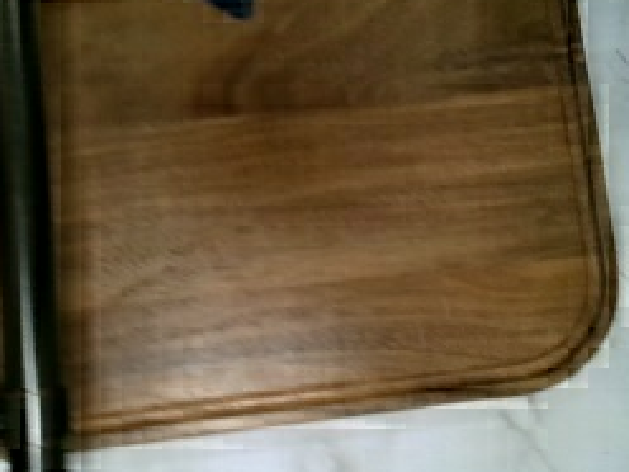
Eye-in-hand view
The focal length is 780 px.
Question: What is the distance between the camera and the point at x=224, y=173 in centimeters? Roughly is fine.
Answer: 38 cm

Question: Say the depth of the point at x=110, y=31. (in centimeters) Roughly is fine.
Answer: 38 cm

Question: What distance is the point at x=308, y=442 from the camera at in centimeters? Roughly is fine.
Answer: 38 cm

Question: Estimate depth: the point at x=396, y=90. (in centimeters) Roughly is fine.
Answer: 39 cm

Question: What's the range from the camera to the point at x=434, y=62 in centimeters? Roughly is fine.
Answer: 39 cm

